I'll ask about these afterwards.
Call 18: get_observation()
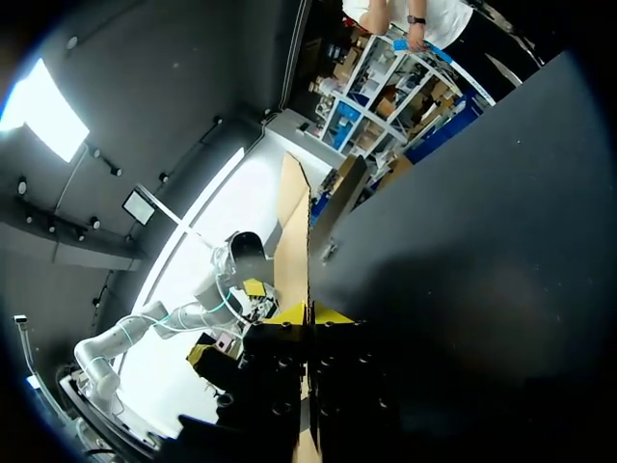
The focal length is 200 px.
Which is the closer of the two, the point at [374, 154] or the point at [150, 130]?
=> point at [150, 130]
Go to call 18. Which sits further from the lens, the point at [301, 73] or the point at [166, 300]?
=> point at [301, 73]
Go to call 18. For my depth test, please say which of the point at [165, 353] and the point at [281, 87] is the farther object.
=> point at [281, 87]
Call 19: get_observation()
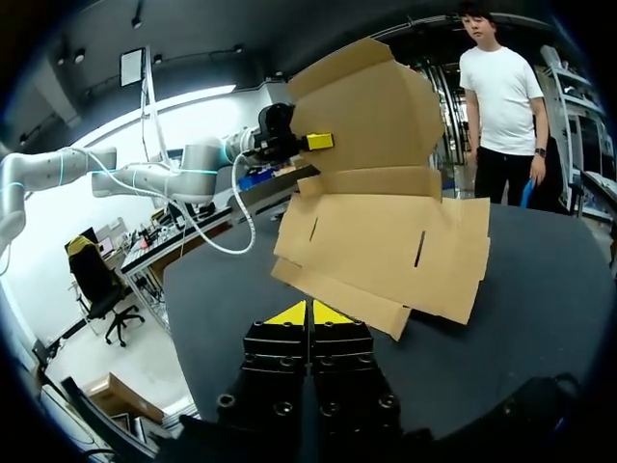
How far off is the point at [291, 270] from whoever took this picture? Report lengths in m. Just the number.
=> 0.36
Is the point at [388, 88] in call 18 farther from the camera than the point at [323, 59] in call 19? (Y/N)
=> Y.
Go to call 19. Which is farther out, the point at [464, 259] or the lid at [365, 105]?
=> lid at [365, 105]
